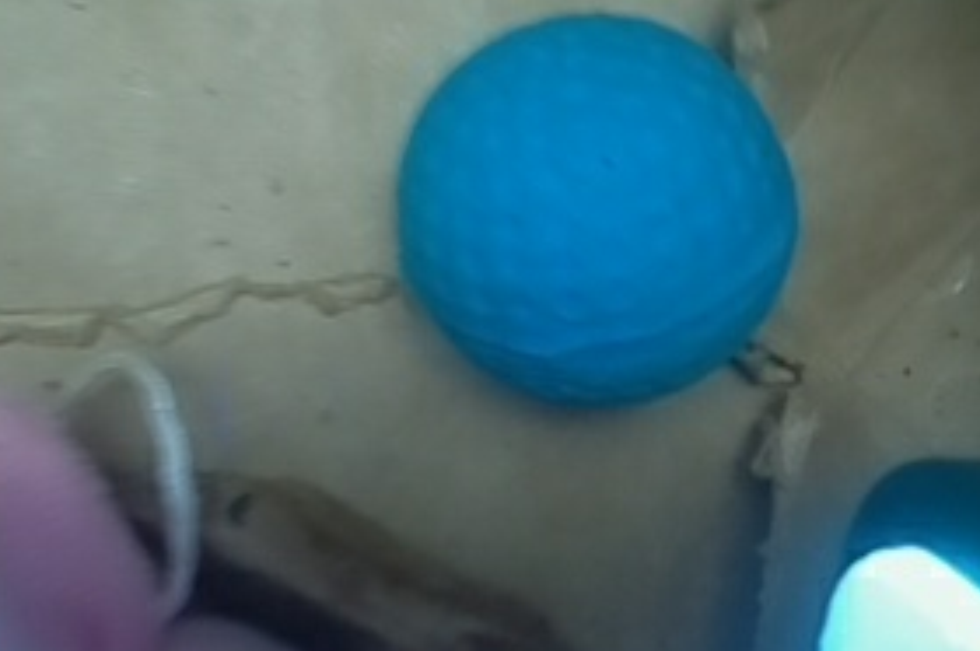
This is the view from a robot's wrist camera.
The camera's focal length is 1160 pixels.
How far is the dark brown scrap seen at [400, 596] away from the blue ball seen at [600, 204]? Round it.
About 0.05 m.
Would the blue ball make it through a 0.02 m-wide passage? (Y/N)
N
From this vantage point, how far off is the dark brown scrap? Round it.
I'd say 0.12 m.
